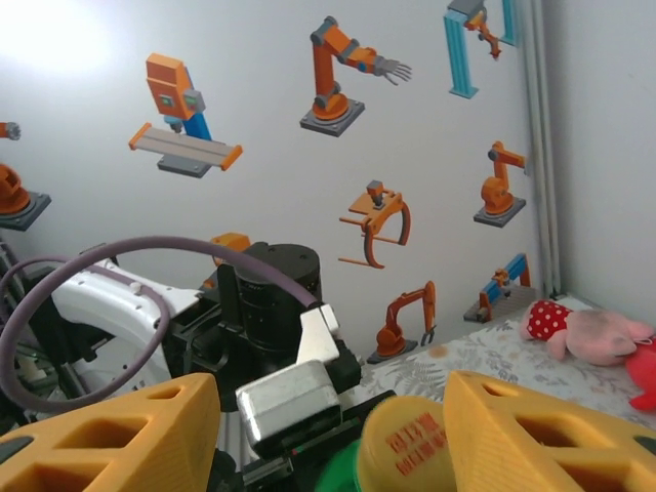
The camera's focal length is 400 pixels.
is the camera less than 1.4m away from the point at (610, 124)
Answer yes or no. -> Yes
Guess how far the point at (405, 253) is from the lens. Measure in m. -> Approx. 0.859m
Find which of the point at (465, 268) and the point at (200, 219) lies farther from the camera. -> The point at (465, 268)
